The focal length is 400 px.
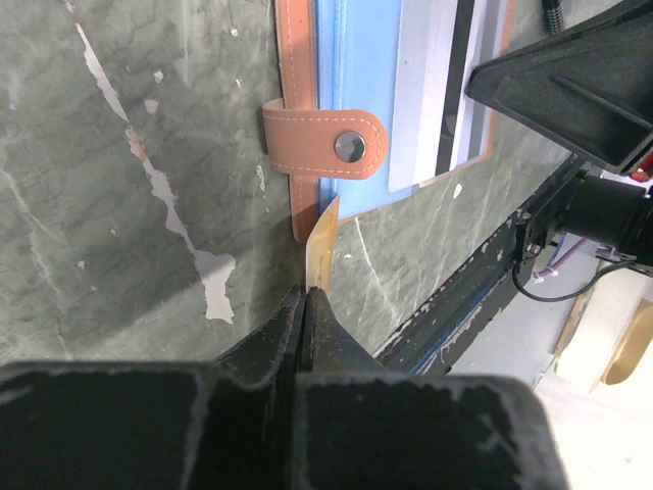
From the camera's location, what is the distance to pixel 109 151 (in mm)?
114

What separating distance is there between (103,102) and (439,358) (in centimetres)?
31.2

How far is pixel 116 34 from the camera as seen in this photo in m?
0.105

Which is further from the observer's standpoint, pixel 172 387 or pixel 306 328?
pixel 306 328

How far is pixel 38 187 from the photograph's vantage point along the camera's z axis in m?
0.106

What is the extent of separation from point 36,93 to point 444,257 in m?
0.251

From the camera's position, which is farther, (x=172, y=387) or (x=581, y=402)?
(x=581, y=402)

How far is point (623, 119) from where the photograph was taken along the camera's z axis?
0.183 meters

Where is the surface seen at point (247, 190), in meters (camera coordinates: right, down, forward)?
(-0.030, -0.022, 0.152)

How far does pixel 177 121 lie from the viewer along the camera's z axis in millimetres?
124

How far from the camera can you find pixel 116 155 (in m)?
0.116

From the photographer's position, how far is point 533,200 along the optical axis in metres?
0.369

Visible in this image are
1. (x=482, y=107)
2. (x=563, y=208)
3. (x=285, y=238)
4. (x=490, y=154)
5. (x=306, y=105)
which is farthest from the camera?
(x=563, y=208)

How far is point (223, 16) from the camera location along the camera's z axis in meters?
0.122

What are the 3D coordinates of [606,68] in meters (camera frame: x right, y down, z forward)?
(0.125, -0.079, 0.176)

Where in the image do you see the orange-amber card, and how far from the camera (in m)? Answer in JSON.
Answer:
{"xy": [324, 240], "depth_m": 0.163}

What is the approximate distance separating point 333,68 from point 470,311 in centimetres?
27.3

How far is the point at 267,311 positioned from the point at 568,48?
0.587ft
